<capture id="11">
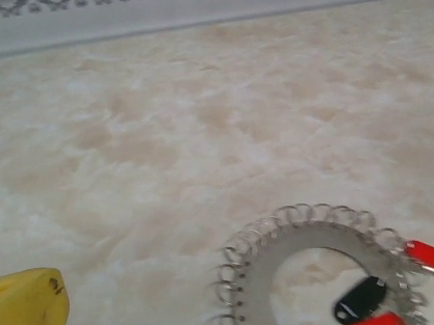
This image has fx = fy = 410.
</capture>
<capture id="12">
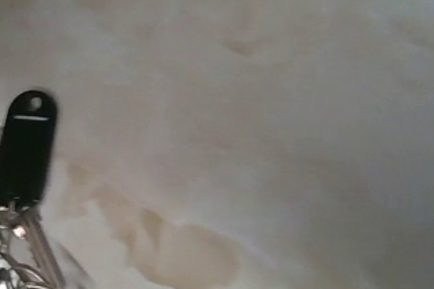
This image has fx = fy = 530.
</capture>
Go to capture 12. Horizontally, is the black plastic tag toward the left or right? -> Left
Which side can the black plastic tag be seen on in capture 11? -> Right
